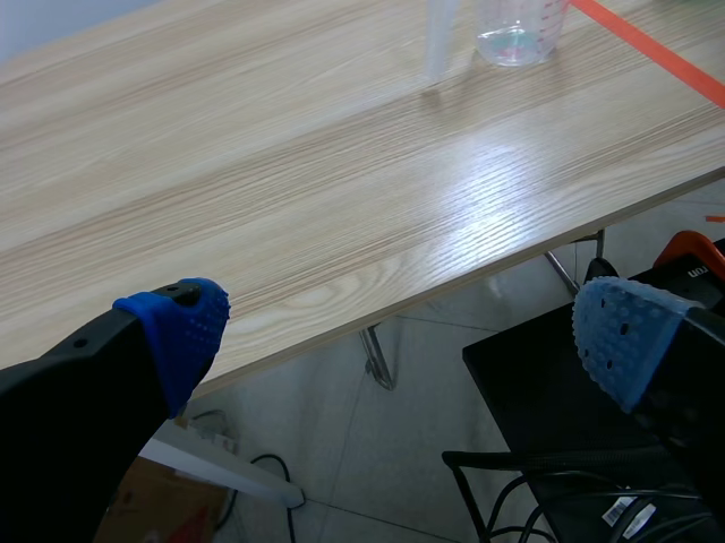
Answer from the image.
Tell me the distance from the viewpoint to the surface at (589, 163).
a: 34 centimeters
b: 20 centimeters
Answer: a: 34 centimeters
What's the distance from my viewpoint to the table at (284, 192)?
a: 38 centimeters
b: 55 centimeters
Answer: a: 38 centimeters
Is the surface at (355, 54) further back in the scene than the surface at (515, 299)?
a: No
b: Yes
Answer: a: No
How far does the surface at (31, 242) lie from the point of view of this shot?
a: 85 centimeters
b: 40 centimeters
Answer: b: 40 centimeters
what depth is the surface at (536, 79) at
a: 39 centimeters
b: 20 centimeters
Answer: a: 39 centimeters
